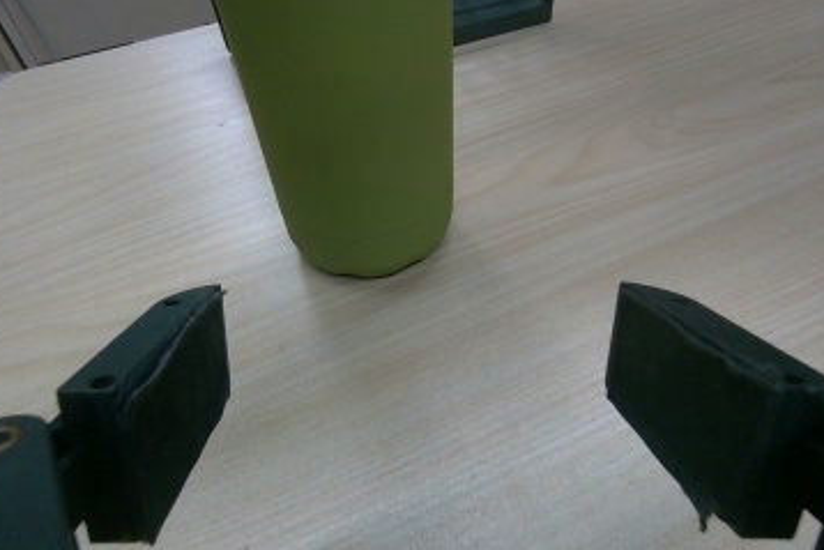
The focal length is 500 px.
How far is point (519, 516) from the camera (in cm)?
13.0
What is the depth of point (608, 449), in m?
0.14
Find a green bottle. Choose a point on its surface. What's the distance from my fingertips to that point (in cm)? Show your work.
Where the fingertips would meet: at (422, 307), depth ≈ 11.4 cm
Green bottle: at (341, 58), depth ≈ 14.0 cm
Forward = object depth - fingertip depth = 14.0 - 11.4 = 2.6 cm
Right of the fingertips ≈ -2.0 cm
Down from the fingertips ≈ -6.8 cm
Straight-line distance = √(forward² + right² + down²) = √(2.6² + (-2.0)² + (-6.8)²) = 7.5 cm
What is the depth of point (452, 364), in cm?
16.7
